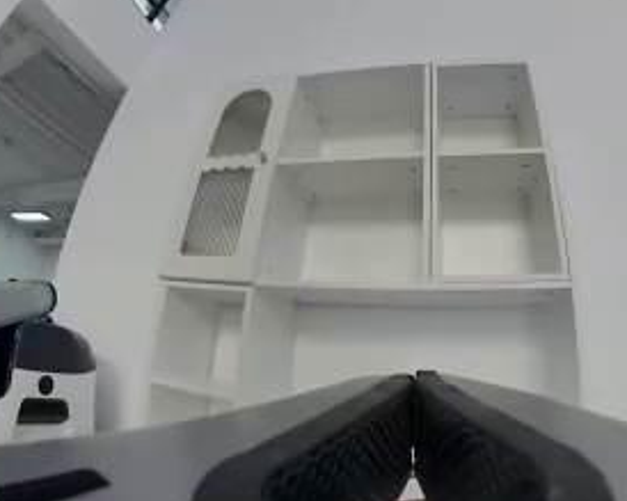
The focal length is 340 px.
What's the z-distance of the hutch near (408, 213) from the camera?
The depth is 96 cm.
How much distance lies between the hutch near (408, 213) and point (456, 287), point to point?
Close to 38 cm.
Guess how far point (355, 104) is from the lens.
The camera is 104 cm from point (355, 104).
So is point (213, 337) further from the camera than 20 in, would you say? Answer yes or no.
Yes
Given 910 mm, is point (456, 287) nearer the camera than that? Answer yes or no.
Yes
